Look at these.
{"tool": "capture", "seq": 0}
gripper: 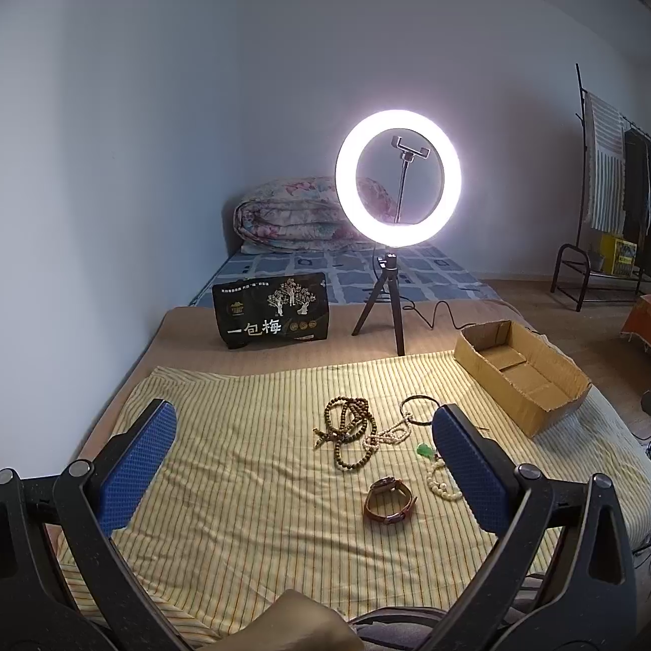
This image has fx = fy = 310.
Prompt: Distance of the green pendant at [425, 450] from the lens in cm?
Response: Depth: 38.2cm.

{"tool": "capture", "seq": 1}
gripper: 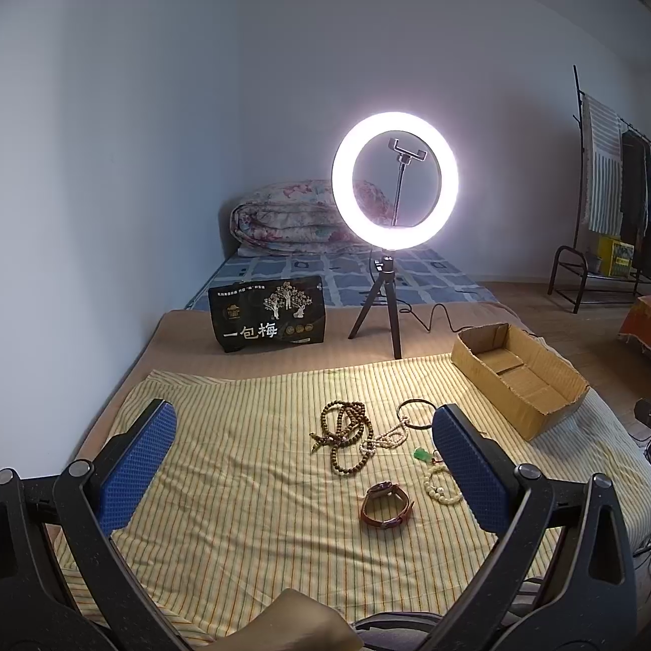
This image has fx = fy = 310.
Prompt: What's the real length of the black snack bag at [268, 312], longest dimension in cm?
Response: Around 23.9cm, longest side.

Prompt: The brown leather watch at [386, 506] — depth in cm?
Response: 31.6cm, roughly.

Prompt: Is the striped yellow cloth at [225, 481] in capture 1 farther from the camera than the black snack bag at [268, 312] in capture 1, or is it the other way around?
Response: That would be the black snack bag.

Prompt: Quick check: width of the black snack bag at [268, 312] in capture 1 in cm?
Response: Best guess: 12.5cm.

